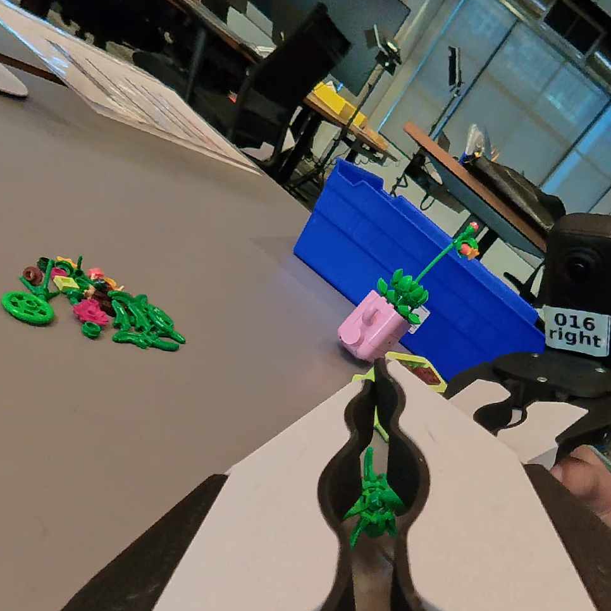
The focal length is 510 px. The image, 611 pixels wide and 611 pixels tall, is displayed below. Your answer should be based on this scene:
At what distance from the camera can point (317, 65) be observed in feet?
8.230

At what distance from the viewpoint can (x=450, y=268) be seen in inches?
19.87

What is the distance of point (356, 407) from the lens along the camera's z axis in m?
0.115

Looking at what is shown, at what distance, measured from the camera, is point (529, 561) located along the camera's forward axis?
66mm

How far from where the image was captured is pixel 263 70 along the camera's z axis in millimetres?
2286

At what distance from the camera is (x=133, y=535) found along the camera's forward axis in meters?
0.170

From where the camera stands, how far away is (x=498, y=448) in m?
0.093

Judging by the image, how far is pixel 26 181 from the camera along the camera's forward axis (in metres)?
0.354

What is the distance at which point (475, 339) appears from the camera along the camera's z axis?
506mm
